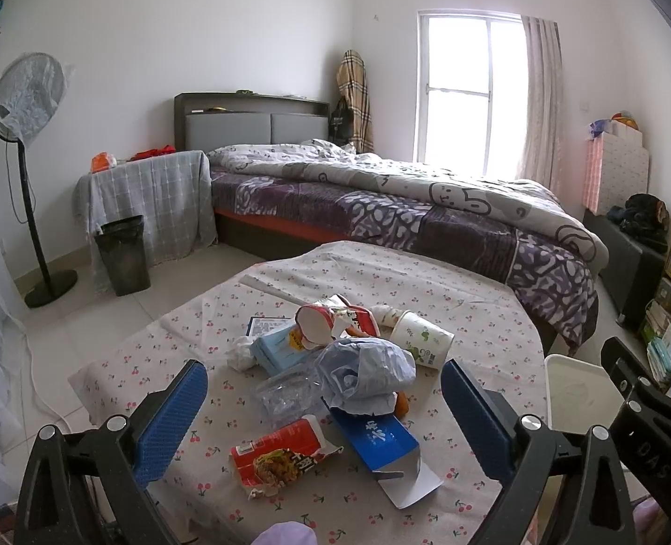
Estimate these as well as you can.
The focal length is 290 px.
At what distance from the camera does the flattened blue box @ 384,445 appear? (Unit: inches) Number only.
9.0
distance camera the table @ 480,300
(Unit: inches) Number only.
20.7
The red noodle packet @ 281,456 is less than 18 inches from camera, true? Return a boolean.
true
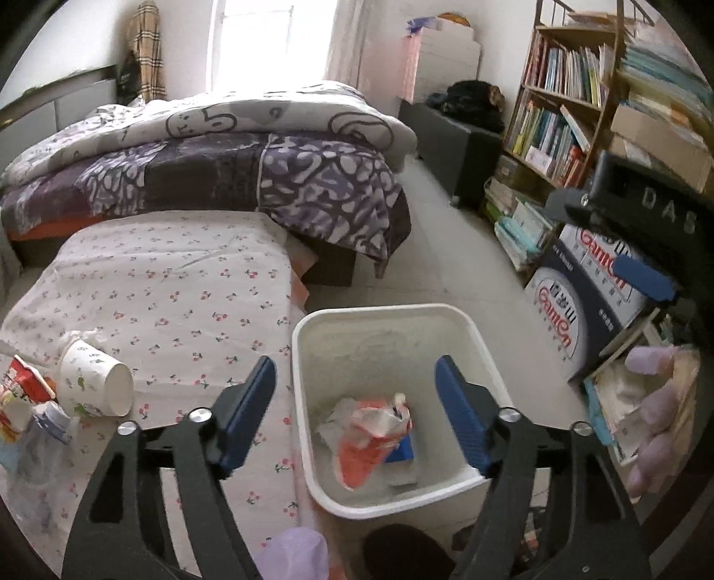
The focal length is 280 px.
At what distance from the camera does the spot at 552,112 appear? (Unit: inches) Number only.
25.5
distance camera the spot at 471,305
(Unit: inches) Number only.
29.2
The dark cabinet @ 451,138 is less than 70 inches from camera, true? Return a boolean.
true
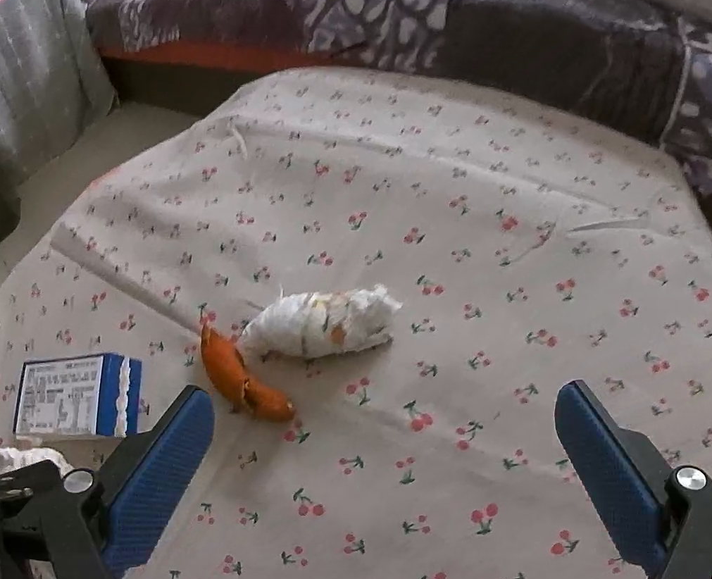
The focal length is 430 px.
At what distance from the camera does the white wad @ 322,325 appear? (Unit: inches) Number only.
9.2
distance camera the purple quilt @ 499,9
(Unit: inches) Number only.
15.0
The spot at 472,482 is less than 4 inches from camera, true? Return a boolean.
false
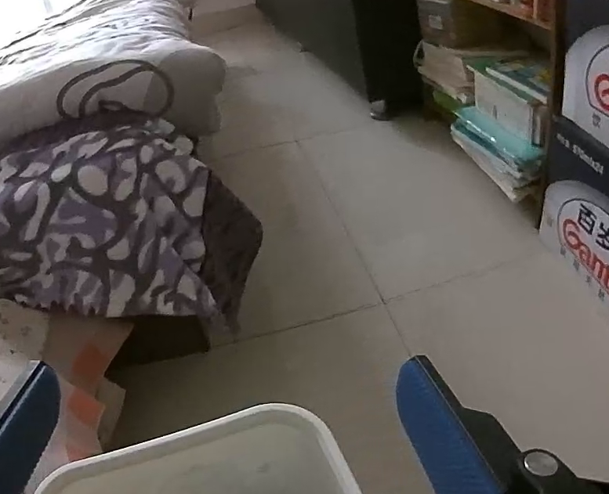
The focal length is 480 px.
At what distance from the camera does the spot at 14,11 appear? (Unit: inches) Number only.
78.0
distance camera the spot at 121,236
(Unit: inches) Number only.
19.0
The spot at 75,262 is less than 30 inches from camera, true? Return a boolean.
true
